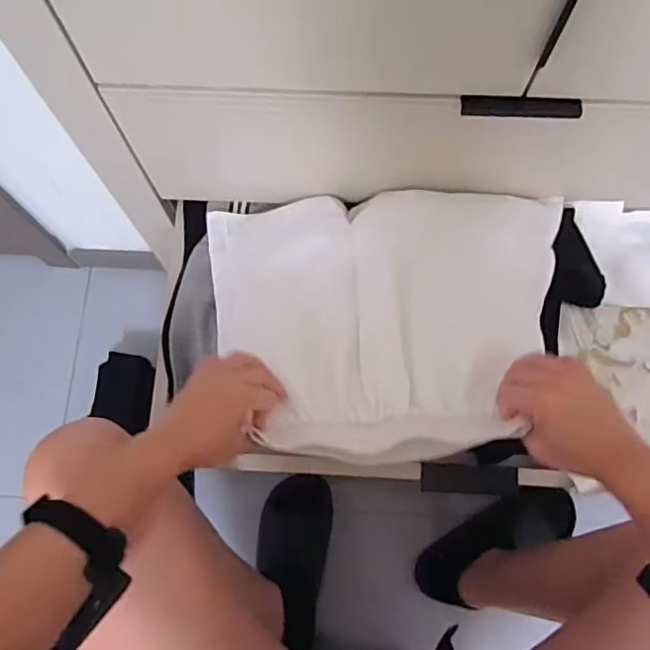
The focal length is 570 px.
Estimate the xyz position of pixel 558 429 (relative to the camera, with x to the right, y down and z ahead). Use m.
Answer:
(0.191, 0.085, 0.463)

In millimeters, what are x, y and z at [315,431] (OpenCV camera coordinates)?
(-9, 103, 549)

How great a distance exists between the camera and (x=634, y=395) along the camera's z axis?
64.4cm

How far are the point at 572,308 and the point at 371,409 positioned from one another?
0.964 feet

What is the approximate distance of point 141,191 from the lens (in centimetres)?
69.7

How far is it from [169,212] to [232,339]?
0.221m

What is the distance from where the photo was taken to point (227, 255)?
2.259 ft

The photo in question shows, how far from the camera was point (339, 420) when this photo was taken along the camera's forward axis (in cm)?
55.6

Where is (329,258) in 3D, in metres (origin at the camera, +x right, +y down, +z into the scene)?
(0.005, -0.074, 0.628)

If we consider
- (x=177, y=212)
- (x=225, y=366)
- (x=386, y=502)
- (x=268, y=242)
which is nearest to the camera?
(x=225, y=366)

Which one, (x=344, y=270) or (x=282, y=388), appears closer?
(x=282, y=388)

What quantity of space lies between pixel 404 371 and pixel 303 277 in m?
0.153

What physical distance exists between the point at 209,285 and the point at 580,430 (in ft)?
1.416

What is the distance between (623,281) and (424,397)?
1.071 feet

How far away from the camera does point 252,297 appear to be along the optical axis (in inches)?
25.37

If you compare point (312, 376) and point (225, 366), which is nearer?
point (225, 366)

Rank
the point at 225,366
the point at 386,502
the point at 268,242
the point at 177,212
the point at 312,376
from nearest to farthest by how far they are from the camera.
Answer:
the point at 225,366 → the point at 312,376 → the point at 268,242 → the point at 177,212 → the point at 386,502

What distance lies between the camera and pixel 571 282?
673mm

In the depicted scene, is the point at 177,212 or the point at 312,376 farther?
the point at 177,212

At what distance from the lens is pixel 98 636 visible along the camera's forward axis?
509 millimetres

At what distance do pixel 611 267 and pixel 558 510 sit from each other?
1.181ft

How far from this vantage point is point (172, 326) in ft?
2.257

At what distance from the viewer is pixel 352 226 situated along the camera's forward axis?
644mm
